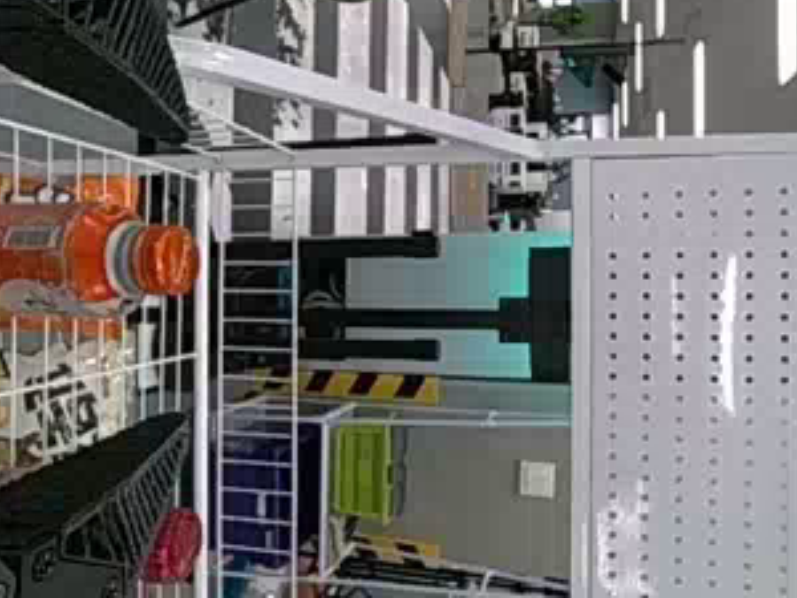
Would the orange cap at (166, 267) appear on the right or left if this photo were shown unmirrored?
[a] right
[b] left
Answer:
[b] left
Which one would leave more free room on a small plate if set down on it, the orange-capped bottle at (51, 259) or the orange cap at (166, 267)?
[a] the orange-capped bottle
[b] the orange cap
Answer:
[b] the orange cap
Would the gripper need to open less wide for the orange-capped bottle at (51, 259) than for the orange cap at (166, 267)?
[a] no
[b] yes
Answer:
[a] no
Where, left or right, would the orange-capped bottle at (51, 259) be in a top-bottom flipped copy of the picture?
[a] right
[b] left
Answer:
[b] left
